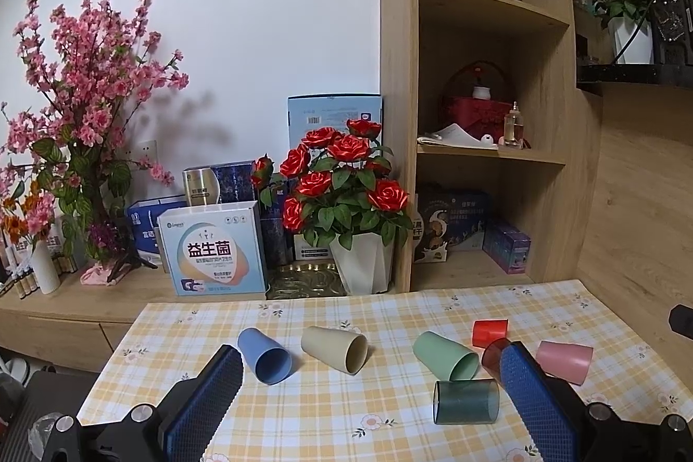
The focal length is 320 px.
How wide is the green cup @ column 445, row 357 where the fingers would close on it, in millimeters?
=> 65 mm
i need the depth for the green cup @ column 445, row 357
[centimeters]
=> 48.2 cm
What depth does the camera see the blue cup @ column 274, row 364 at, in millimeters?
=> 520 mm
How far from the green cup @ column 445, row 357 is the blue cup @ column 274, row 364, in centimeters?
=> 29.0 cm
